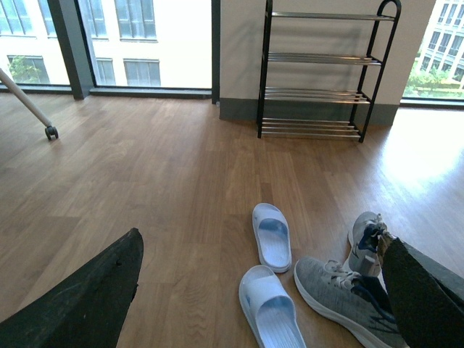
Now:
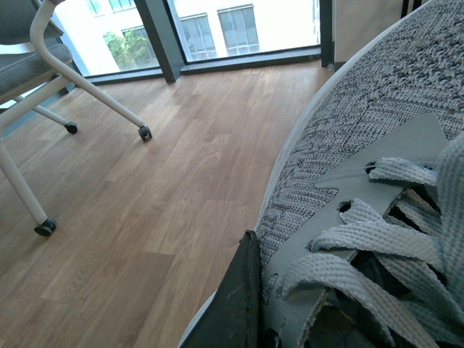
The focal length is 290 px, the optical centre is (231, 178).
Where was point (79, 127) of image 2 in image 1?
out of view
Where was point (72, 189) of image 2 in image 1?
out of view
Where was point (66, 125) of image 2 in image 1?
out of view
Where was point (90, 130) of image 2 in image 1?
out of view
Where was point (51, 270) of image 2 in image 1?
out of view
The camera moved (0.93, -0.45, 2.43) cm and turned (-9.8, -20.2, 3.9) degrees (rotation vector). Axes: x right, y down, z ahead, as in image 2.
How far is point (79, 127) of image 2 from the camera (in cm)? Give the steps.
Match in image 1: out of view, so can't triangulate
Depth ≈ 157.5 cm
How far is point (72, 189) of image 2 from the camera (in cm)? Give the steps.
Match in image 1: out of view, so can't triangulate
Depth ≈ 109.7 cm
